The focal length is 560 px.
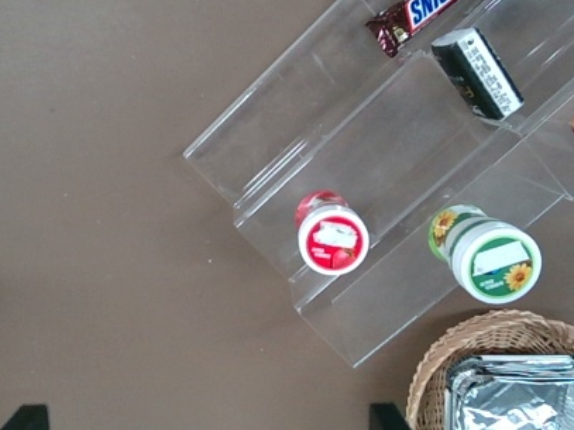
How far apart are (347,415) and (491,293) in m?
0.36

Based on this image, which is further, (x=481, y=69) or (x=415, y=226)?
(x=415, y=226)

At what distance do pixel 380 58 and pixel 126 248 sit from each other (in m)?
0.34

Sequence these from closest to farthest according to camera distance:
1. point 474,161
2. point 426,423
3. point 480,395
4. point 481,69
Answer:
point 481,69, point 474,161, point 480,395, point 426,423

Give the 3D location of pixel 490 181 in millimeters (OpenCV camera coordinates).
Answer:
(180, -30, 513)

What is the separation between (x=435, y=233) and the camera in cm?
44.6

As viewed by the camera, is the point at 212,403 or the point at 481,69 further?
the point at 212,403

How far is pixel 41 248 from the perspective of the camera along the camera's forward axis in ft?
1.99

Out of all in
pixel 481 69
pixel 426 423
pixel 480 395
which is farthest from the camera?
pixel 426 423

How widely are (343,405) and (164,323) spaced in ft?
0.76

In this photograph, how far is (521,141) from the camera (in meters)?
0.50

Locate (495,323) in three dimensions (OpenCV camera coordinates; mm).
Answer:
(221, 115, 613)

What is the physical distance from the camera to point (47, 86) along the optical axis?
0.56m

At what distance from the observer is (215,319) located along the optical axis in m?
0.63

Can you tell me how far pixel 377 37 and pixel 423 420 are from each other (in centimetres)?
42.3

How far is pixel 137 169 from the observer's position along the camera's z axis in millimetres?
589

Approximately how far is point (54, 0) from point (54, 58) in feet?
0.18

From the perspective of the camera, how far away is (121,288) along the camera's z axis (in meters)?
0.62

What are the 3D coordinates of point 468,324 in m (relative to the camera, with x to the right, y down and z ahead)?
(0.194, 0.118, 0.616)

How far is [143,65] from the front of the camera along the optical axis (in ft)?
1.84

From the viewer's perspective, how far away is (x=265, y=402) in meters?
0.66

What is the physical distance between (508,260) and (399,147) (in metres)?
0.25

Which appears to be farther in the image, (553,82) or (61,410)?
(61,410)
